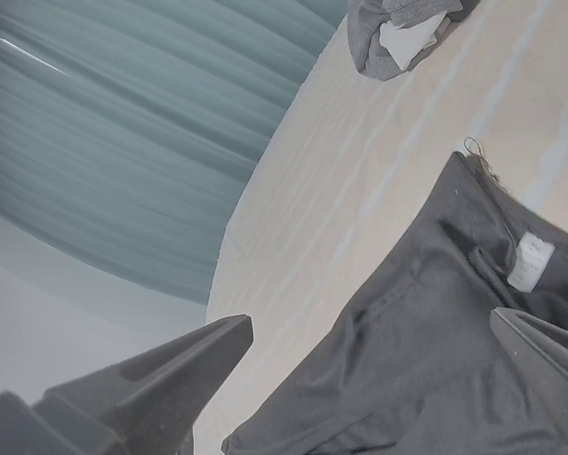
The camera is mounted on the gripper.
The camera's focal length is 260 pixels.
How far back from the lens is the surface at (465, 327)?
From where the picture was taken, the surface at (465, 327) is about 119 mm away.
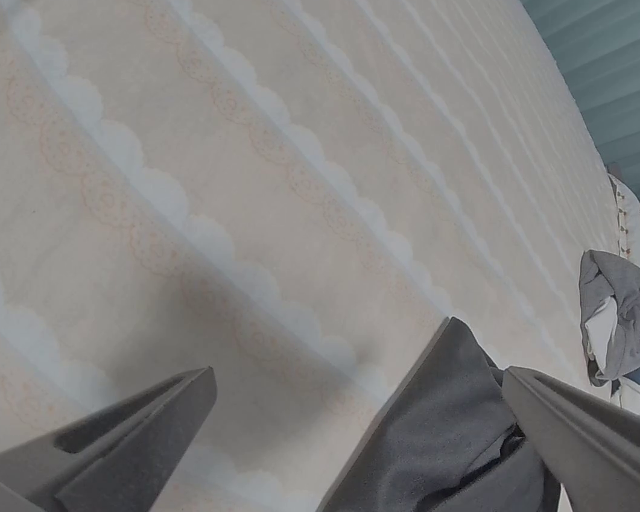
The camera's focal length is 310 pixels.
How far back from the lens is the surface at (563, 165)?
From where the picture was taken, the surface at (563, 165) is about 491 mm away.
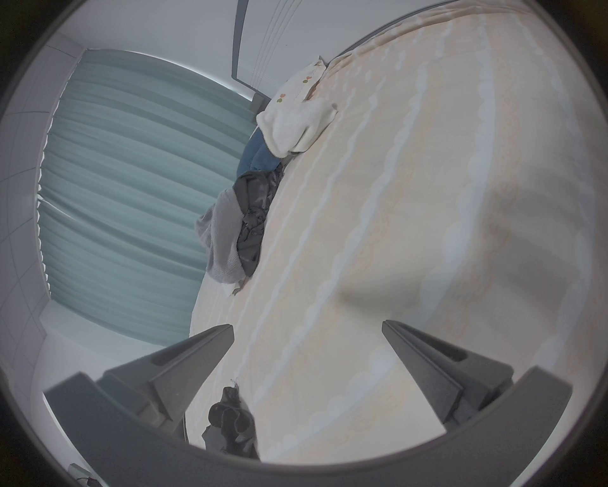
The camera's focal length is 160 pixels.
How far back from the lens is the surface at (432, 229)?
From where the picture was taken, the surface at (432, 229) is about 89 mm away.
